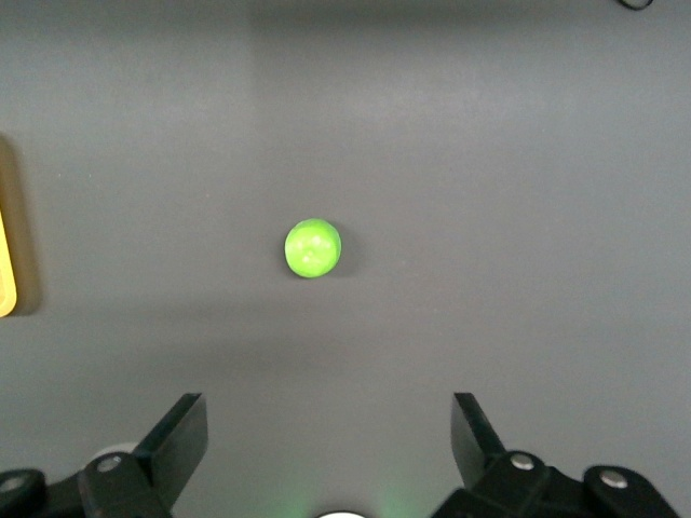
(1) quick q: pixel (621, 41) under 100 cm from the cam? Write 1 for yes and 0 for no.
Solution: 1
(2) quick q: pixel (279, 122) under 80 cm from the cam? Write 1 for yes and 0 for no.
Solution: 1
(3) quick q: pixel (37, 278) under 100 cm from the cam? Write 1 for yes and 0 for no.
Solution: 1
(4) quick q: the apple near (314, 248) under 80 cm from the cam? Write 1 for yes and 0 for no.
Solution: 1
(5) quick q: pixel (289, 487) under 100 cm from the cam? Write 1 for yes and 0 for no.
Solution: 1
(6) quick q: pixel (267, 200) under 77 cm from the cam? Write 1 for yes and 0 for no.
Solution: 1
